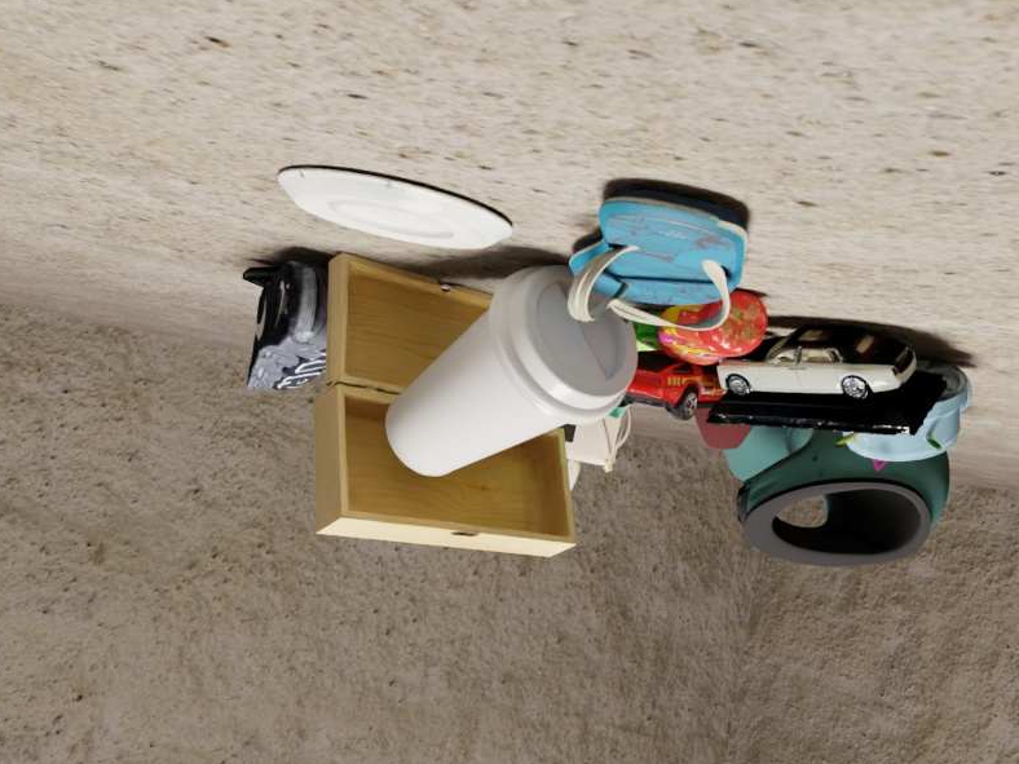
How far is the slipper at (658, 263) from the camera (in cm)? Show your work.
Edges: (569, 261), (744, 261)
Real size across the view: about 11.4 cm
Size in the image = 744 - 569 = 175 px
Focal length: about 1190 px
Distance = focal length * real size / size in the image = 1190 * 11.4 / 175 = 77.5 cm
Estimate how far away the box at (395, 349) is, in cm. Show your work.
Edges: (425, 276), (425, 546)
Real size across the view: about 25.0 cm
Size in the image = 546 - 276 = 270 px
Distance = focal length * real size / size in the image = 1190 * 25.0 / 270 = 110.2 cm
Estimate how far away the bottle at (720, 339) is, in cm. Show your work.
Edges: (659, 344), (767, 316)
Real size across the view: about 9.0 cm
Size in the image = sqrt((767 - 659)^2 + (344 - 316)^2) = 112 px
Distance = focal length * real size / size in the image = 1190 * 9.0 / 112 = 95.6 cm
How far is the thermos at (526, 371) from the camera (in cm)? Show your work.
Edges: (572, 277), (402, 464)
Real size across the view: about 20.7 cm
Size in the image = sqrt((572 - 402)^2 + (464 - 277)^2) = 253 px
Distance = focal length * real size / size in the image = 1190 * 20.7 / 253 = 97.4 cm
